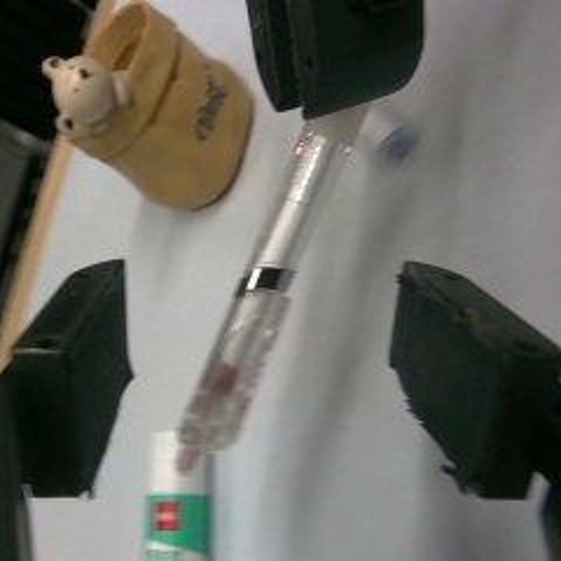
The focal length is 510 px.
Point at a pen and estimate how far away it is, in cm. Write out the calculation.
Position in the image: (246, 335)
Edge pixels: (244, 276), (285, 292)
Apparent size = √((285 − 244)² + (292 − 276)²) = 44 px
Real size ≈ 1.0 cm
Depth = focal length × real size / apparent size = 510 × 1.0 / 44 = 11.6 cm
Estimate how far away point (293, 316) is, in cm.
21.3
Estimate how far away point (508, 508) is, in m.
0.137
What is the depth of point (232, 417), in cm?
12.5
